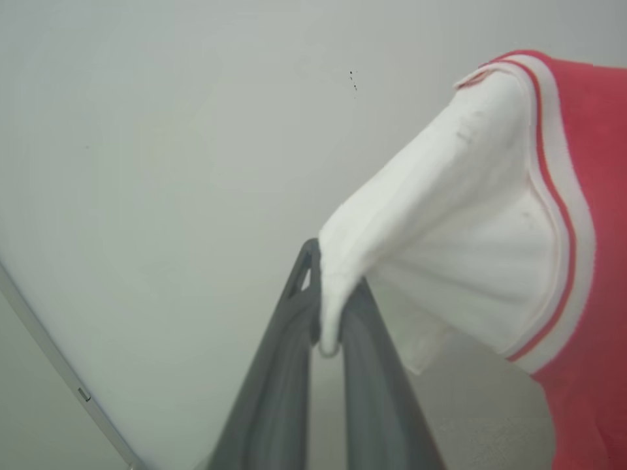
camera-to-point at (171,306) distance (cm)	67.8
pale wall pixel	(152,162)
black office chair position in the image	Not visible
